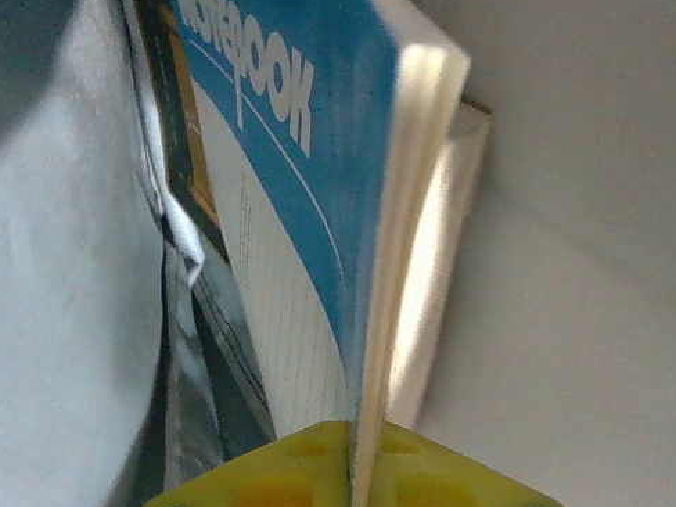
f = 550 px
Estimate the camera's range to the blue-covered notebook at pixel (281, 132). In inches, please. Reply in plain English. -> Estimated at 4 inches.
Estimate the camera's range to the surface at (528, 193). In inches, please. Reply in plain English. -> Estimated at 6 inches.
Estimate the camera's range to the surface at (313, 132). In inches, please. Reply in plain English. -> Estimated at 4 inches.
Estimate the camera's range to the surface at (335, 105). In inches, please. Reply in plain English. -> Estimated at 3 inches.
